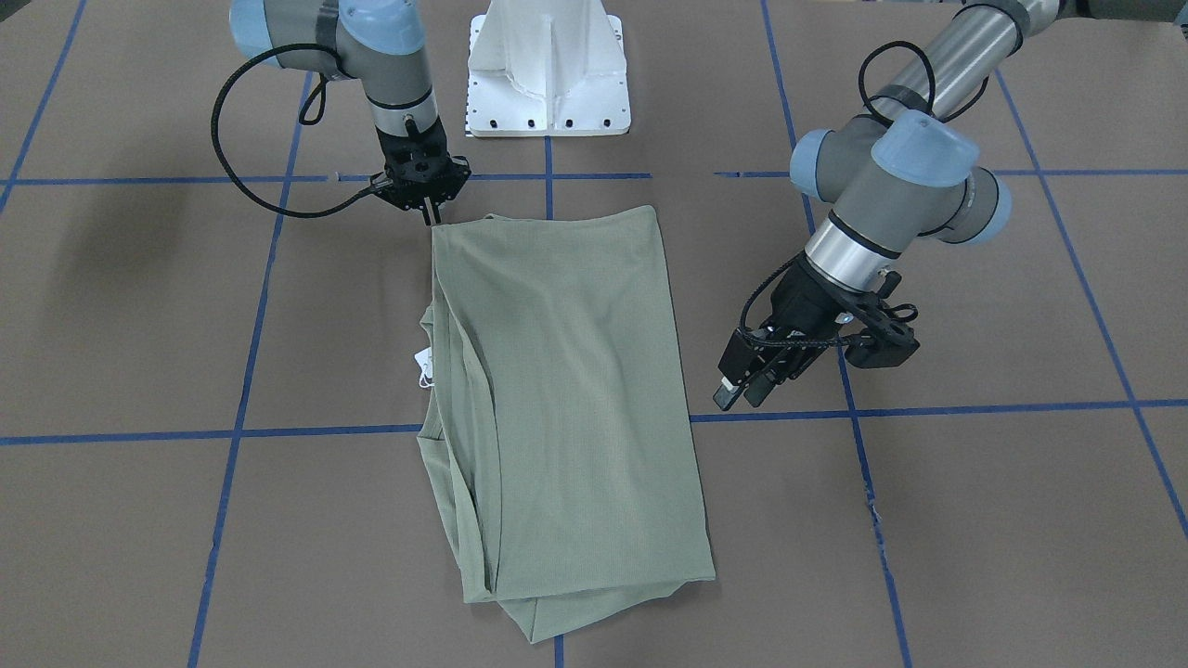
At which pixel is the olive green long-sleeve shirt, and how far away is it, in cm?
(557, 433), 81.8 cm
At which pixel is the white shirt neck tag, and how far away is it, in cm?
(424, 358), 85.8 cm
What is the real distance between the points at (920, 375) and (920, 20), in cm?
72.4
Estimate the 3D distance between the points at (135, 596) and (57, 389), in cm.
29.7
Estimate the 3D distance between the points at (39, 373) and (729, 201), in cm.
98.0
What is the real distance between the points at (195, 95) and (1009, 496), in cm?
133.3
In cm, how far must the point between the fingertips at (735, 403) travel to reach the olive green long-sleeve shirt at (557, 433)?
23.6
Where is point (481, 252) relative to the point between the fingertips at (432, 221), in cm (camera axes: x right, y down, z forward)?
7.0, 4.6, -0.4
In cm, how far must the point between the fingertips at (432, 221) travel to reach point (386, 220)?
8.9
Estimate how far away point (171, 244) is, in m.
0.919
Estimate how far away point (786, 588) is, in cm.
76.1
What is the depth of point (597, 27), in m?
0.990
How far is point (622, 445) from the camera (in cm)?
80.4
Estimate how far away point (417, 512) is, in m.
0.780
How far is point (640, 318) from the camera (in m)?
0.895
